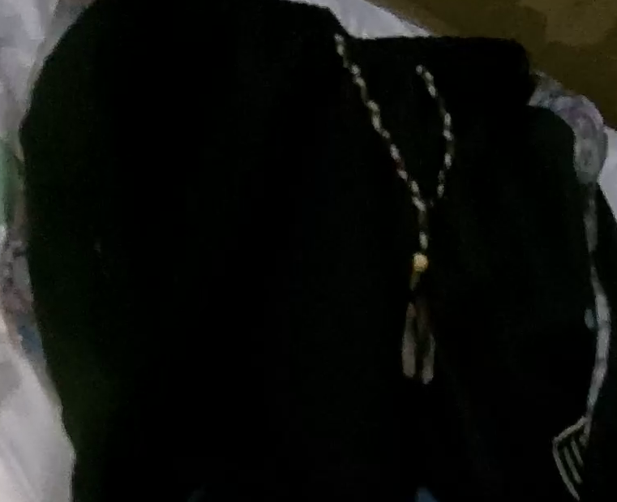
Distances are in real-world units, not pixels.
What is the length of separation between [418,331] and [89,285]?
162 mm

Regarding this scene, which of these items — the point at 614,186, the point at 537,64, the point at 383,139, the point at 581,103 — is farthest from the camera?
the point at 537,64

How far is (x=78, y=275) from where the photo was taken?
207 millimetres

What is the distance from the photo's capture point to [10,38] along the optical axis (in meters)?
0.286

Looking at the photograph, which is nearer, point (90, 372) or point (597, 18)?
point (90, 372)

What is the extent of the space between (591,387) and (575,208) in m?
0.123

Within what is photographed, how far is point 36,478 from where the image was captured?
18.5 centimetres

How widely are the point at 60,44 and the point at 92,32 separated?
0.015m

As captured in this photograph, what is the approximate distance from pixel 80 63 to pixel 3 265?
0.297ft

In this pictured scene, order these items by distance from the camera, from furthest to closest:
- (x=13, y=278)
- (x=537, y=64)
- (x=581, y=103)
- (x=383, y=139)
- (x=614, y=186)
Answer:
(x=537, y=64), (x=614, y=186), (x=581, y=103), (x=383, y=139), (x=13, y=278)

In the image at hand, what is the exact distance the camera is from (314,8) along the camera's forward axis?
37.5 centimetres

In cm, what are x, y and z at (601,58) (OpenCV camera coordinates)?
(30.2, -21.3, 55.6)

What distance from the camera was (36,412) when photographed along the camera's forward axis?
19.8cm

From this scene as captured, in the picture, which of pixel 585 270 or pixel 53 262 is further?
pixel 585 270

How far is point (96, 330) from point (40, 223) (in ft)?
0.165

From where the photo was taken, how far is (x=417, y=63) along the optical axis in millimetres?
391

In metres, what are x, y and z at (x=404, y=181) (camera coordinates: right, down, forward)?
(0.052, -0.039, 0.327)

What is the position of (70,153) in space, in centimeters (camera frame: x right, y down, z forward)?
(-9.3, -4.1, 22.1)

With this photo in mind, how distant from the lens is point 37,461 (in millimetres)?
188

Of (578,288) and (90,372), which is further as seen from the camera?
(578,288)

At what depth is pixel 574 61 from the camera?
0.568 meters

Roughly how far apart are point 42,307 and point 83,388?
37 millimetres

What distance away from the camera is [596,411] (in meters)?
0.319
